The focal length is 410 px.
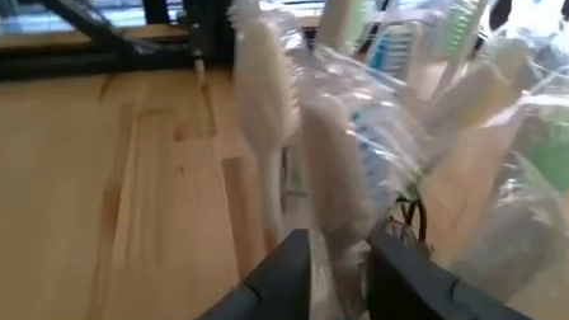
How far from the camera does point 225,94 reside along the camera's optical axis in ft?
1.603

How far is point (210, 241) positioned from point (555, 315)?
0.777ft

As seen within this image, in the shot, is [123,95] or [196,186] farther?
[123,95]

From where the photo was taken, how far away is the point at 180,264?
289mm

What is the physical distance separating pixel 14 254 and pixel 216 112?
232 mm

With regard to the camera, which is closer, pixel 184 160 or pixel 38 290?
pixel 38 290

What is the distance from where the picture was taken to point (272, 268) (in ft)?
0.258

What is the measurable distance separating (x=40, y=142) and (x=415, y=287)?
0.433 metres

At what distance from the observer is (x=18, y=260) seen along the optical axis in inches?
11.58

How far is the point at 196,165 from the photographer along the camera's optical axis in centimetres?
38.1

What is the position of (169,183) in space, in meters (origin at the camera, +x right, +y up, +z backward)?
(-0.099, -0.021, -0.360)

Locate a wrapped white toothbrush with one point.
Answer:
(320, 173)

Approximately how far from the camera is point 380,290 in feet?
0.278

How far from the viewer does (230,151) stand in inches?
15.65

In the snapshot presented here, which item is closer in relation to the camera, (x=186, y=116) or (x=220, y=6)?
(x=186, y=116)

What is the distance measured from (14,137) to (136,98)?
0.418 ft

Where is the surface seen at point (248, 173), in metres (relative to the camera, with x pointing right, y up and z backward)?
(-0.032, -0.012, -0.370)

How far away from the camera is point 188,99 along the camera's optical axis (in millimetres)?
480
